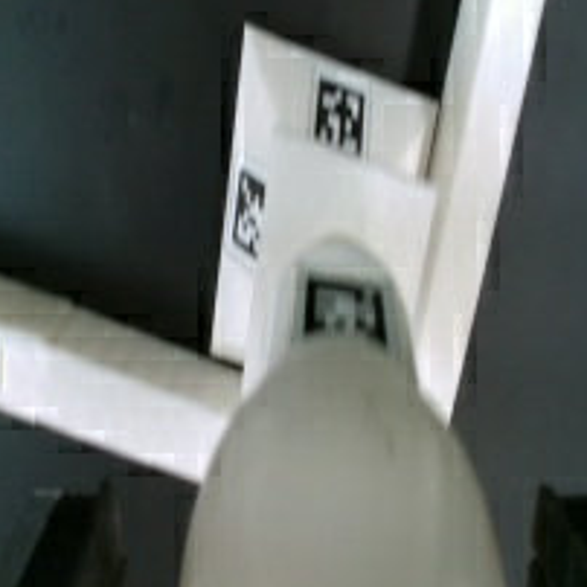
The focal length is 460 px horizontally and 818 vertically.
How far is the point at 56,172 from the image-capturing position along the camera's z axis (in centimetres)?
20.4

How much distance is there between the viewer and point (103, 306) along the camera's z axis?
0.215 meters

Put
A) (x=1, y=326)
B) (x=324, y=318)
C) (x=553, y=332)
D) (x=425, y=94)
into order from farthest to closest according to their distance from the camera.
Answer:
(x=553, y=332) > (x=425, y=94) > (x=1, y=326) > (x=324, y=318)

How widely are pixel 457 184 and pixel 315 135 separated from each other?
0.190ft

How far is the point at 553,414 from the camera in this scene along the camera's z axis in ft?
0.773

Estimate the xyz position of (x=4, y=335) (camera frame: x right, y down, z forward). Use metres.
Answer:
(-0.114, 0.009, 0.183)

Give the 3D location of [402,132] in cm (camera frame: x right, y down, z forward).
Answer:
(4.6, -3.9, 19.5)

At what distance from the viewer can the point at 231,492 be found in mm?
82

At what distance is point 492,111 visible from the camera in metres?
0.178

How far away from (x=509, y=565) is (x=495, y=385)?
0.061 metres

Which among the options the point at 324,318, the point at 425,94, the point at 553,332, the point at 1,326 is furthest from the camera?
the point at 553,332

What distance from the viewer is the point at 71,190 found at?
0.206 m

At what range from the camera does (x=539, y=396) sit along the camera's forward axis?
0.234 metres

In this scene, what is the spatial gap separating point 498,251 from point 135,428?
172mm

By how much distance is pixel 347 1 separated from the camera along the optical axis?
0.198 m

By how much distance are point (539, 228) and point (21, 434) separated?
0.254 m

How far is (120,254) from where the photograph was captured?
212mm

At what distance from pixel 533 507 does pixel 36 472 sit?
25.3 cm

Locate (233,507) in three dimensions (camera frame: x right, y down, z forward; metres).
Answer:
(-0.010, 0.021, 0.080)

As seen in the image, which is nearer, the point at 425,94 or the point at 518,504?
the point at 425,94

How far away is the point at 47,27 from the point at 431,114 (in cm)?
16.4

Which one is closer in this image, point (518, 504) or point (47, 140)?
point (47, 140)
